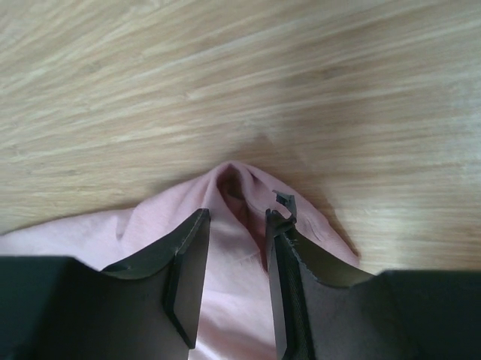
### Distance from the end of the fingers to the cloth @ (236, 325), please.
a) 8 cm b) 12 cm
b)

